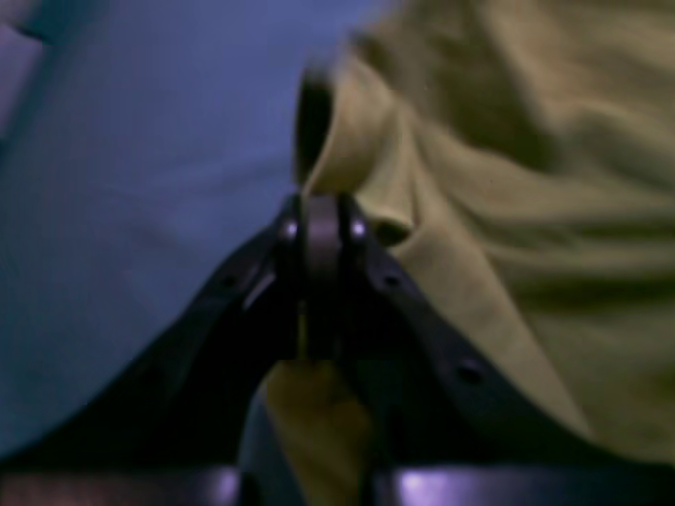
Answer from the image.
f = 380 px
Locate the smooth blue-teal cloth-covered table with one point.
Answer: 143,176
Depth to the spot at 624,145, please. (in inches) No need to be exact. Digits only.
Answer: 7
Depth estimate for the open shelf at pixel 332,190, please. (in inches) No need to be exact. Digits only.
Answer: no open shelf in view
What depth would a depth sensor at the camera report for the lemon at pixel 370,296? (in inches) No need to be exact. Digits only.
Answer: no lemon in view
